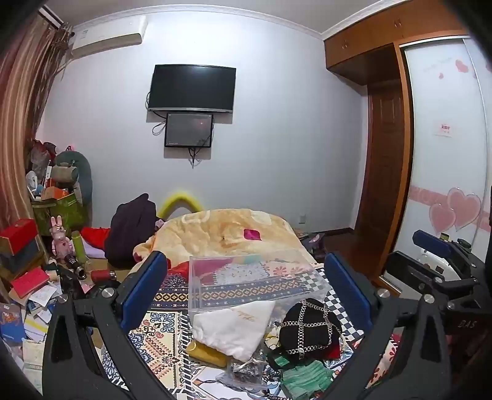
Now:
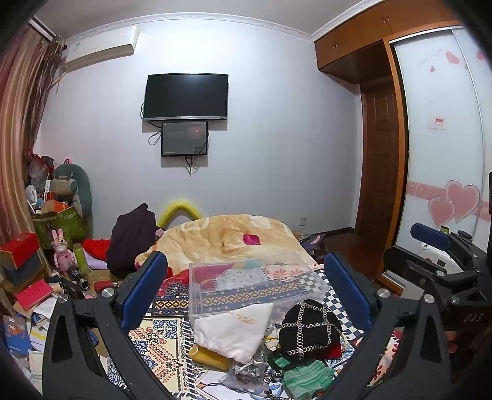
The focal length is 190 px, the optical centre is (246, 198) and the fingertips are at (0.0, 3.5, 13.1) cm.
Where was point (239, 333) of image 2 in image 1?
[239, 330]
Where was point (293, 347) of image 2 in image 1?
[294, 346]
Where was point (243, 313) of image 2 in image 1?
[244, 309]
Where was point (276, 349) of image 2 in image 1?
[276, 348]
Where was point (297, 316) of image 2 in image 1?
[298, 315]
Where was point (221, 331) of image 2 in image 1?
[221, 327]
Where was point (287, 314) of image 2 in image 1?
[288, 312]
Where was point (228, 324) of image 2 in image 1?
[228, 321]
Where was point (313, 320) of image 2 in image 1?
[314, 319]
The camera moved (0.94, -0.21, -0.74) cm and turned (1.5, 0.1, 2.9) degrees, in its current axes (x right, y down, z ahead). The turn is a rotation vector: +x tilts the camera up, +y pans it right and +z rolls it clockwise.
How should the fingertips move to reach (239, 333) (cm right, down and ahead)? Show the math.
Match in image 1: (239, 330)
Lens distortion: too large to triangulate
Estimated depth ~ 21.9 cm
Right of the camera ~ -1.0 cm
Down from the camera ~ 19.2 cm
From the fingertips = (right, down, depth) - fingertips = (-1.0, 19.2, 21.9) - (0.0, 3.5, 13.1) = (-1.0, 15.7, 8.8) cm
Is that point where the fingertips would close? no
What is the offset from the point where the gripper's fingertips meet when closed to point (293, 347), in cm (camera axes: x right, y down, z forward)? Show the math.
Match in image 1: (294, 346)
Lens distortion: too large to triangulate
Estimated depth ~ 19.9 cm
Right of the camera ~ 6.6 cm
Down from the camera ~ 20.9 cm
From the fingertips = (right, down, depth) - fingertips = (6.6, 20.9, 19.9) - (0.0, 3.5, 13.1) = (6.6, 17.4, 6.8) cm
Is that point where the fingertips would close? no
